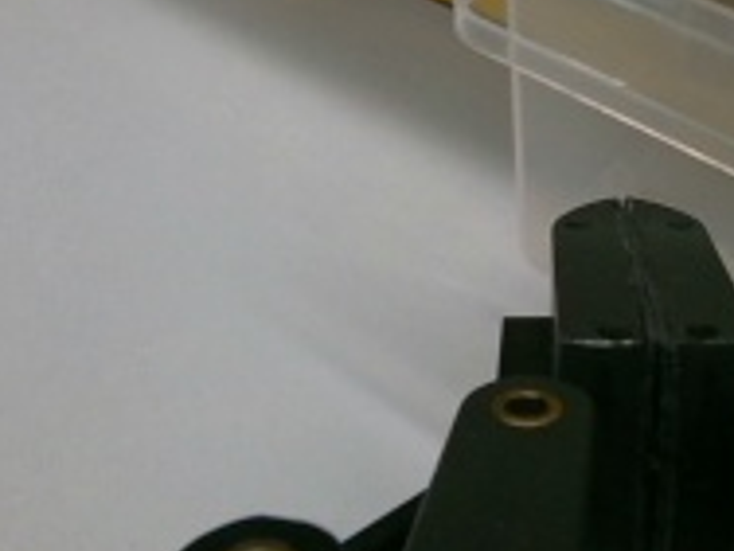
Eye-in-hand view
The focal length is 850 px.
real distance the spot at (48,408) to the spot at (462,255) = 9.4cm
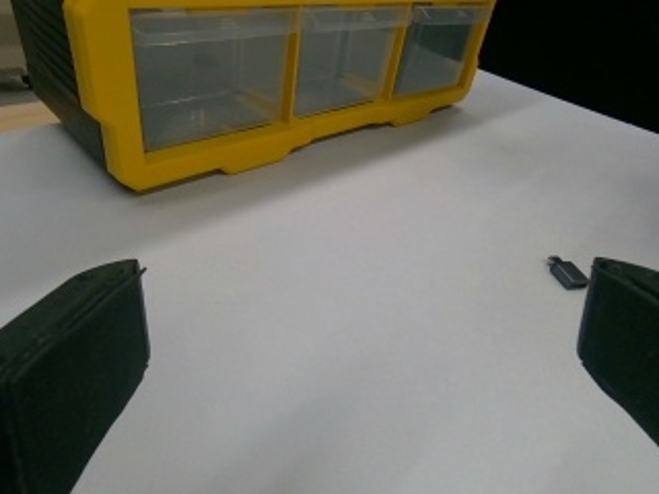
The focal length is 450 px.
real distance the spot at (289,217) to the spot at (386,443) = 15.6cm
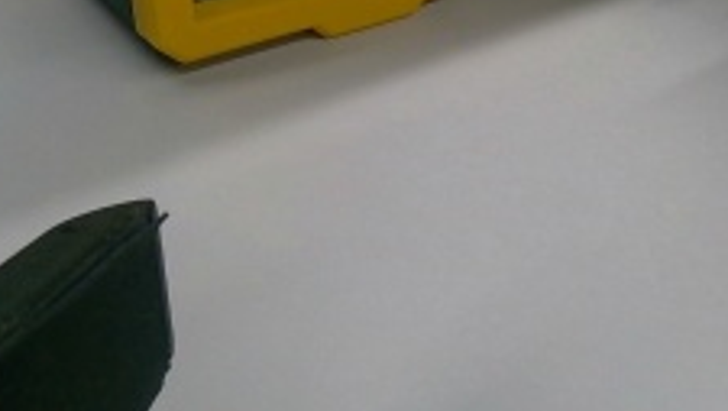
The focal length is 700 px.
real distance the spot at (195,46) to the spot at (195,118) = 3.0cm
